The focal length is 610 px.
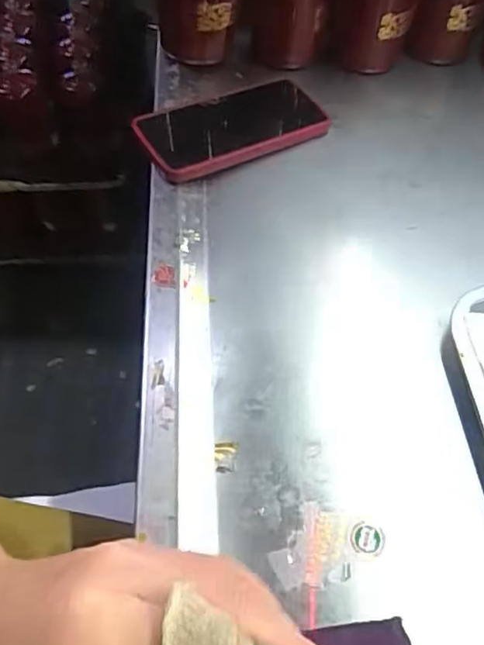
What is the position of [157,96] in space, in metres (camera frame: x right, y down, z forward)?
(-0.080, -0.213, 0.559)

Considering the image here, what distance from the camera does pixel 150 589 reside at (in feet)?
0.756

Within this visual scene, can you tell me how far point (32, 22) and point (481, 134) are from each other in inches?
34.59

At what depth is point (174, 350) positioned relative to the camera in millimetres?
413

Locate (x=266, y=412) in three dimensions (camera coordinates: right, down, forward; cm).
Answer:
(1.6, 5.6, 38.8)

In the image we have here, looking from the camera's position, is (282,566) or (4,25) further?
(4,25)

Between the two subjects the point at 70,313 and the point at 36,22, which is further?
the point at 70,313

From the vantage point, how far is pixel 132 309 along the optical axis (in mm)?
1295

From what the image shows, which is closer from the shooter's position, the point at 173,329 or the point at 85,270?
the point at 173,329

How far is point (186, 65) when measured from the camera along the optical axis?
60.4cm

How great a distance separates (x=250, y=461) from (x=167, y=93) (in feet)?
1.229

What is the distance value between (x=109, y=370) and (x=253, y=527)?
0.902 metres

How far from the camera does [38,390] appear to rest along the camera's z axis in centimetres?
120.8

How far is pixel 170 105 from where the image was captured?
1.822 feet

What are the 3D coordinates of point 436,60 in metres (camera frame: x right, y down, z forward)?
(0.219, -0.294, 0.646)

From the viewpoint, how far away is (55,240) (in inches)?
49.22

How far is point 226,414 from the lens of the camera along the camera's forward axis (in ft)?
1.273

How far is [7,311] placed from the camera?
4.227 ft

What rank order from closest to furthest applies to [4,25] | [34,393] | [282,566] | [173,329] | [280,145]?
[282,566]
[173,329]
[280,145]
[4,25]
[34,393]

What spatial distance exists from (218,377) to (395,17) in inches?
15.65

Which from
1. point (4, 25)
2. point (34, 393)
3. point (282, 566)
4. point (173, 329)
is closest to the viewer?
point (282, 566)

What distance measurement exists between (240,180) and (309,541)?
29.8 centimetres

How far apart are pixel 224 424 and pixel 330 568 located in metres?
0.102
